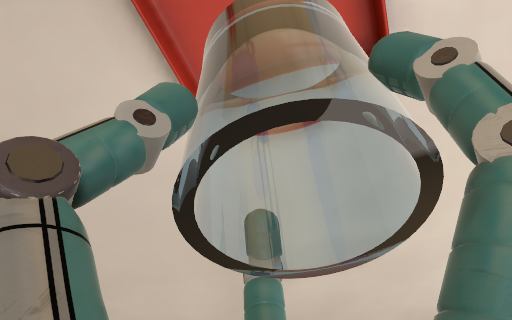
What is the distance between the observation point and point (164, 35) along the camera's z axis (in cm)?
27.5

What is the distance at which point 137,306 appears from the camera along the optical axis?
578 mm

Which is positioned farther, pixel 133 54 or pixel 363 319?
pixel 363 319

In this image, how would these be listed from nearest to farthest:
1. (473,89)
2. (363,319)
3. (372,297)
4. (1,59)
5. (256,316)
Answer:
1. (473,89)
2. (256,316)
3. (1,59)
4. (372,297)
5. (363,319)

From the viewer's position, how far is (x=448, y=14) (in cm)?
28.3

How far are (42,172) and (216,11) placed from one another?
0.772 feet

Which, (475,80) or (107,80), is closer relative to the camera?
(475,80)

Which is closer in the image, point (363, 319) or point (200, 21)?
point (200, 21)

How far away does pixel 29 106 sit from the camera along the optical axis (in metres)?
0.32

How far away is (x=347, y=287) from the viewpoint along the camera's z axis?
1.867ft

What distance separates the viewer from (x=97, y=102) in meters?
0.32

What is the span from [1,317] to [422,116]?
0.36 meters

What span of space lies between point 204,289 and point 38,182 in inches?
20.76

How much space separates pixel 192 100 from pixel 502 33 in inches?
11.96

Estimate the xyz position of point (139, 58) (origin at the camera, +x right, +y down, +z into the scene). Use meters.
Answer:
(-0.094, -0.082, 0.296)

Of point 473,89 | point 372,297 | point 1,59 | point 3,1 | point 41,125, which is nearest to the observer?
point 473,89

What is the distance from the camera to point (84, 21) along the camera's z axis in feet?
0.90

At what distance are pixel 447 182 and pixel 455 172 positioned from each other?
0.02 m

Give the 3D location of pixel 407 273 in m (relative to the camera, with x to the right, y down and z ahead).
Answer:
(0.228, 0.171, 0.549)

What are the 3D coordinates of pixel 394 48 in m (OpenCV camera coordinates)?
(0.035, -0.028, 0.092)

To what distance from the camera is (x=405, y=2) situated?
275mm

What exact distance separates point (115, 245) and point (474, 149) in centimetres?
47.0

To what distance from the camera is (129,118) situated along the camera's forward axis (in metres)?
0.09
